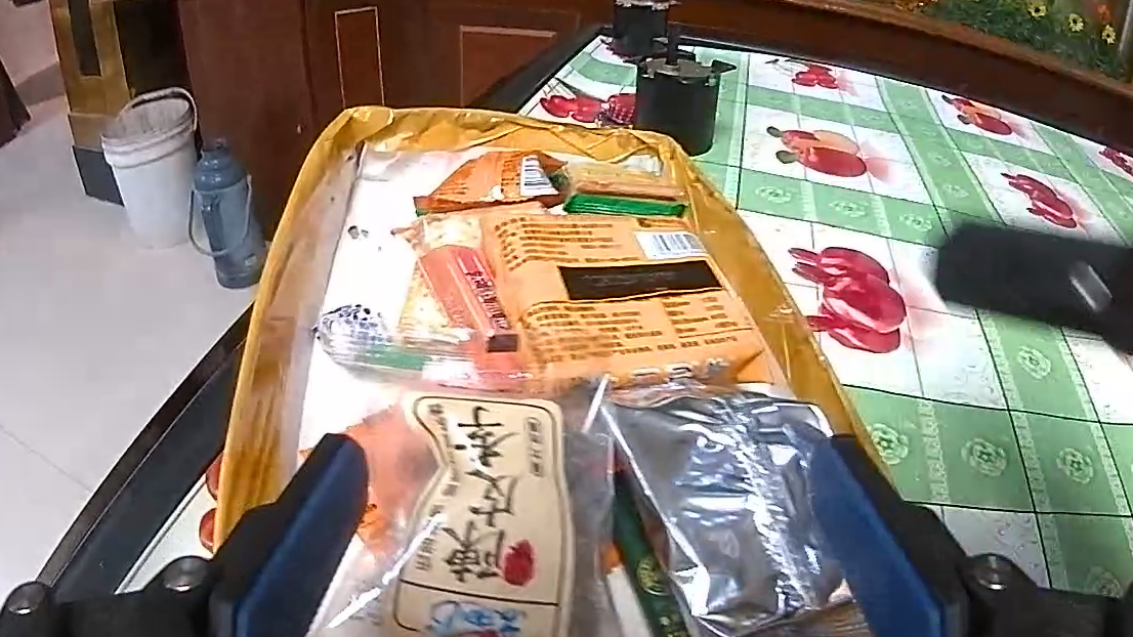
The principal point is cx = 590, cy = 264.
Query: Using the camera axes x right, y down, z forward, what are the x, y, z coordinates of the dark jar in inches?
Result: (2.1, -10.0, 23.7)
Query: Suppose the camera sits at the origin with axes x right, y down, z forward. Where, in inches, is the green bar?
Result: (0.6, -0.9, 9.9)
